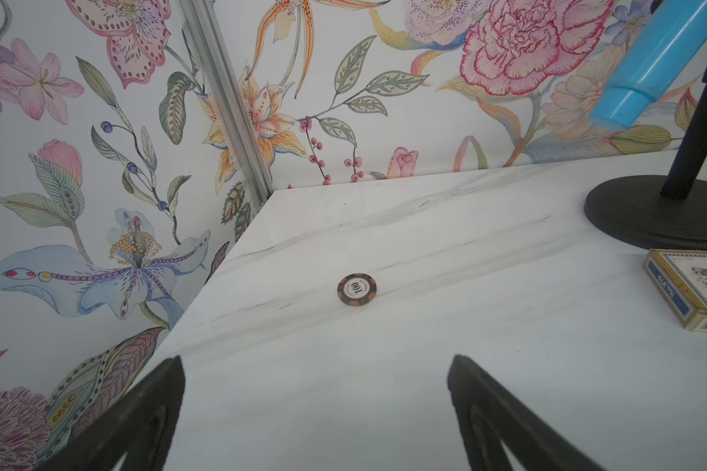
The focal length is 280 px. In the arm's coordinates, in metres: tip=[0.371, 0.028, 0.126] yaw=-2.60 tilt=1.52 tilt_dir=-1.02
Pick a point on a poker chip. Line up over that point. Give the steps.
Poker chip: pixel (358, 286)
Going straight down, the gripper lands: below the picture
Error right in the picture ≈ 0.017 m
Error up in the picture ≈ 0.162 m
Picture right, in the arm's axes = (cos(yaw), sin(yaw)) = (cos(-2.60), sin(-2.60)) = (-0.857, -0.516)
Picture up, in the arm's axes = (-sin(yaw), cos(yaw)) = (0.516, -0.857)
Move = error right × picture right + error up × picture up = 0.017 × (-0.857, -0.516) + 0.162 × (0.516, -0.857) = (0.069, -0.148) m
Target = tip + move = (0.371, 0.028) + (0.069, -0.148) = (0.440, -0.120) m
Distance to move = √(0.069² + (-0.148)²) = 0.163 m
Already lined up (within 0.02 m)? 0.163 ≥ 0.02, so no
